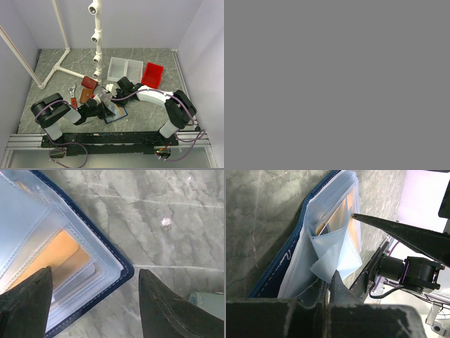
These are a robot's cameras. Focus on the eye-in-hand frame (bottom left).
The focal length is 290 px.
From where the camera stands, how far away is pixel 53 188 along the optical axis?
6.01 inches

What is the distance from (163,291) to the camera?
0.109m

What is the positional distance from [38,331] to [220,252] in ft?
0.384

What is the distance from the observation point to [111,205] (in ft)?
0.542

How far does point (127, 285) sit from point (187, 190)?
6.8cm

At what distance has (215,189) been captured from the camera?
163 mm

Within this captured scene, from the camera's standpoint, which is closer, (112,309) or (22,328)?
(22,328)

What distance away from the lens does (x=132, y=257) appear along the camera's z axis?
0.178 m

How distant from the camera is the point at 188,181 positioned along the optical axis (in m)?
0.161

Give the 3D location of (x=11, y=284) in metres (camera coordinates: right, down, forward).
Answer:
(-0.055, 0.017, 0.158)

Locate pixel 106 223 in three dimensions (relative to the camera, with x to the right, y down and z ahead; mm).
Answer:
(-3, -18, 169)

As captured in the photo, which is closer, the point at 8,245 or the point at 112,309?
the point at 8,245

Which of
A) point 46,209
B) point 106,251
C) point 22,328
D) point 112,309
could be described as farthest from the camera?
point 112,309

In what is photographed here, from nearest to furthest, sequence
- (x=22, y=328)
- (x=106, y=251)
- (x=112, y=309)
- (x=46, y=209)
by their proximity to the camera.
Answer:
(x=22, y=328)
(x=46, y=209)
(x=106, y=251)
(x=112, y=309)

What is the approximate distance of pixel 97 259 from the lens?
16.9cm

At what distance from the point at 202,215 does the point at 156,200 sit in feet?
0.093

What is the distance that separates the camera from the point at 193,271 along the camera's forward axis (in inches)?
7.18

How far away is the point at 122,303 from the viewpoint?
0.622ft

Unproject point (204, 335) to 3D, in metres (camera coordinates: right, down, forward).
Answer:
(0.021, 0.018, 0.066)

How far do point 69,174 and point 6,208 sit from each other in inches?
1.52

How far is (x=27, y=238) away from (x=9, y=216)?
1.4cm

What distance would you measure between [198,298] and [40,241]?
97 millimetres

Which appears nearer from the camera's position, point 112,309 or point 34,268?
point 34,268
